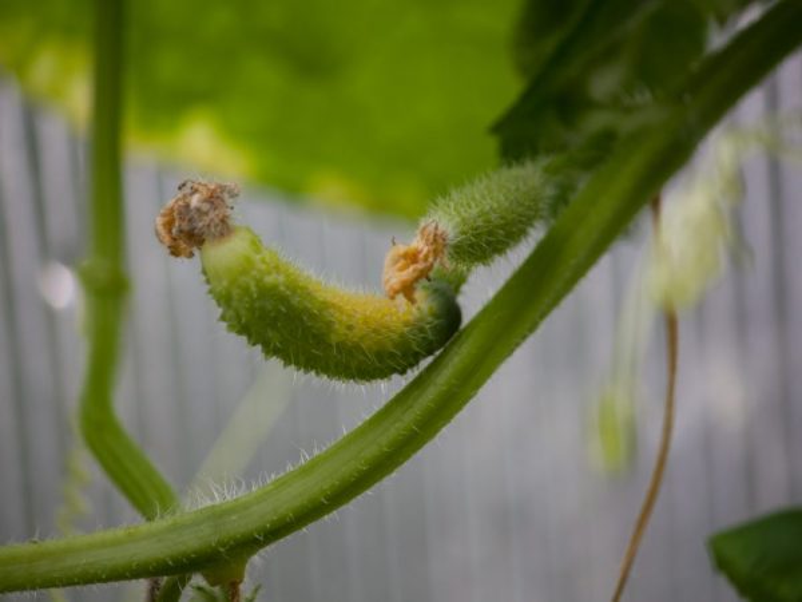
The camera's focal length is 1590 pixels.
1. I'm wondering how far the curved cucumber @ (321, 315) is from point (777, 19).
10.3 centimetres
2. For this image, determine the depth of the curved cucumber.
24.3 centimetres
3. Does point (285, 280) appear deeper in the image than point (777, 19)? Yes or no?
No
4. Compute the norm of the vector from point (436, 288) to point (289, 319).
2.7 centimetres
